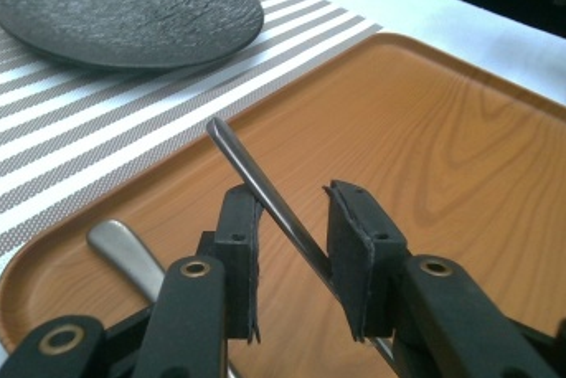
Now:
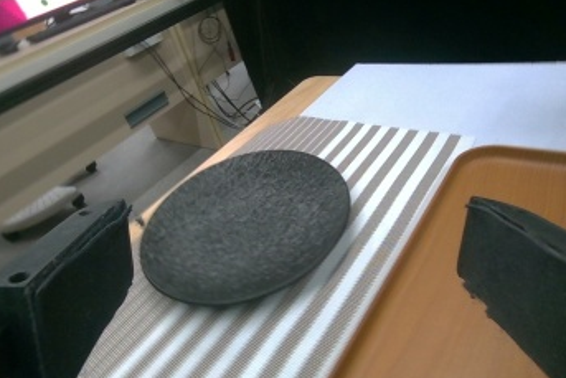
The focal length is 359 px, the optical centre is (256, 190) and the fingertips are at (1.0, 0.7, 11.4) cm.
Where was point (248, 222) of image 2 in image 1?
out of view
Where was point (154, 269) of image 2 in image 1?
[5, 9]
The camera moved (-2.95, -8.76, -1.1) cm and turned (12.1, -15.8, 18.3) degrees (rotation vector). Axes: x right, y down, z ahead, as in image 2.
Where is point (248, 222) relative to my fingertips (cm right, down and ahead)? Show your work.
Match in image 1: out of view, so can't triangulate
Depth ≈ 35.4 cm
Right of the camera = (x - centre x) × depth / focal length = (248 - 256) × 35.4 / 359 = -0.8 cm
Down from the camera = (y - centre y) × depth / focal length = (222 - 190) × 35.4 / 359 = 3.2 cm
Offset = (right, down, depth) - fingertips = (-0.8, 3.2, 35.4) - (1.0, 0.7, 11.4) = (-1.8, 2.5, 24.0) cm
Would closing now pinch that exact spot? no
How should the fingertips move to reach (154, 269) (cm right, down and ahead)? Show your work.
Match in image 1: (5, 9)
Lens distortion: small
Without the rotation = (5, 9) rotated by (-12.1, 15.8, -18.3) degrees = (116, 169)
Shift in y = 169 - 269 = -100 px
Pixels from centre = 169 - 190 = -21 px
Depth = (focal length × move down - pixels from centre × move ahead) / shift = (359 × (-8.76) - (-21) × (-1.1)) / (-100) = (-3144.84 - 23.1) / (-100) = -3167.94 / (-100) = 31.7 cm
Right of the camera = (x - centre x) × depth / focal length = (154 - 256) × 31.7 / 359 = -9.0 cm
Down from the camera = (y - centre y) × depth / focal length = (269 - 190) × 31.7 / 359 = 7.0 cm
Offset = (right, down, depth) - fingertips = (-9.0, 7.0, 31.7) - (1.0, 0.7, 11.4) = (-10.0, 6.3, 20.3) cm
Would closing now pinch that exact spot? no
